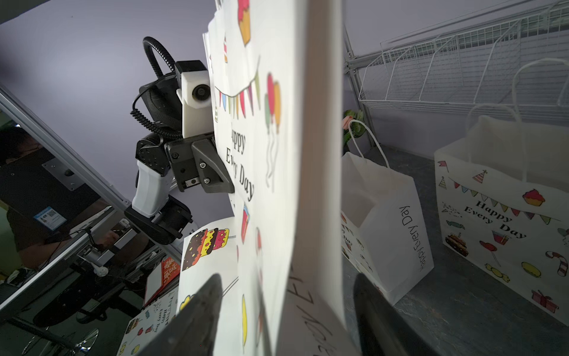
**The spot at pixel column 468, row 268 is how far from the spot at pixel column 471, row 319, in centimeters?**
~10.3 centimeters

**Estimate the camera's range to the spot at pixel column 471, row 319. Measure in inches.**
~15.4 inches

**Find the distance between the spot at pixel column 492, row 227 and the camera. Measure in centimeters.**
~35.8 centimeters

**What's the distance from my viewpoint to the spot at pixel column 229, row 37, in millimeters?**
~125 millimeters

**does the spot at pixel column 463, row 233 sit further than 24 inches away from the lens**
no

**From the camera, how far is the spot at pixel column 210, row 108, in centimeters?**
~22.0 centimeters

